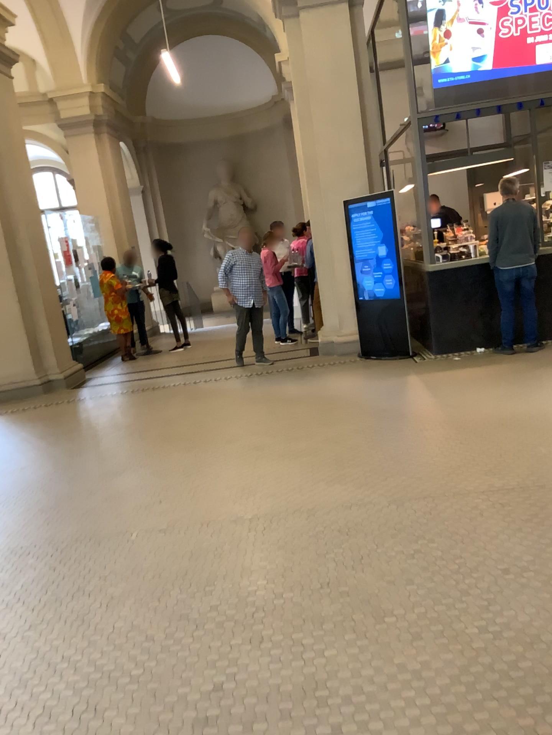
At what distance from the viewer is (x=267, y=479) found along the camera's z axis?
3.88 meters

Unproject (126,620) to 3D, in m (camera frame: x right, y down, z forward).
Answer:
(-0.63, 1.06, 2.57)

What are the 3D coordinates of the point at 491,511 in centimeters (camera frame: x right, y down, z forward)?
(105, 72, 304)

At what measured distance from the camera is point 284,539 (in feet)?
10.1

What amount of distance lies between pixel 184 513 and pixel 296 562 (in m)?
0.95

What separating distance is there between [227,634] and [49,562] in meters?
1.27

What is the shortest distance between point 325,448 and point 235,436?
0.85 metres

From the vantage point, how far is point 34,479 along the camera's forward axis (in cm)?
449

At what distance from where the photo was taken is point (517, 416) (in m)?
4.31

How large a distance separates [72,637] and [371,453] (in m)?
2.20

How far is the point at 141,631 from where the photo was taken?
2.48m

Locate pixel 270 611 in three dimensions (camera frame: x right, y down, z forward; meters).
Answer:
(-0.03, 0.99, 2.49)

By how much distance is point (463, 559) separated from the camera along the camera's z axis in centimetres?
264

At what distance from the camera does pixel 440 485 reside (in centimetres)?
343

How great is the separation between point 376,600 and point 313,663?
0.42m

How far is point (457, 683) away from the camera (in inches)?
77.4

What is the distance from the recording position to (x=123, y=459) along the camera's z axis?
4.68m
